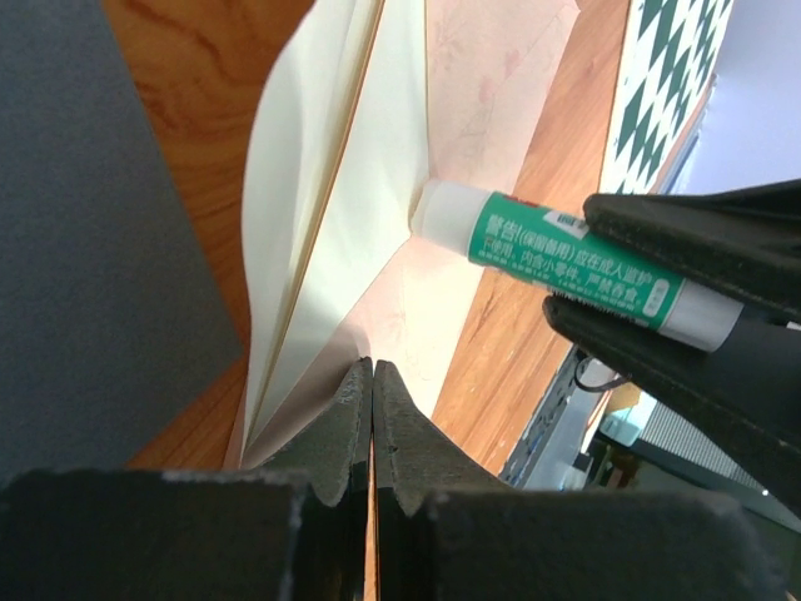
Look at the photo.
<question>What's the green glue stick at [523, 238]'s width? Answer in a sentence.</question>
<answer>The estimated width of the green glue stick at [523, 238] is 1.5 centimeters.</answer>
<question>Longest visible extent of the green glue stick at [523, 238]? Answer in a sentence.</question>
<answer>The estimate for the length of the green glue stick at [523, 238] is 7.7 centimeters.</answer>
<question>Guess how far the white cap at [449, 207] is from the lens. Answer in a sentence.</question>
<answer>The white cap at [449, 207] is at a depth of 13.5 centimeters.</answer>
